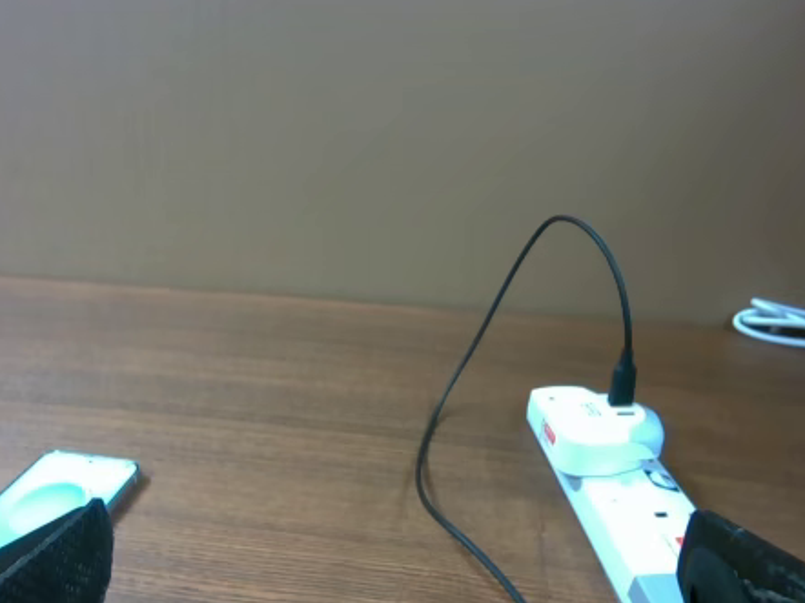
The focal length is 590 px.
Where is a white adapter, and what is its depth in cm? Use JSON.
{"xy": [603, 439], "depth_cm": 35.4}
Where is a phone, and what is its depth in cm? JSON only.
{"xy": [68, 478], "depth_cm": 36.2}
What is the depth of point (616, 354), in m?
0.569
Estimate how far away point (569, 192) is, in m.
0.590
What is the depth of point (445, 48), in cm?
54.1
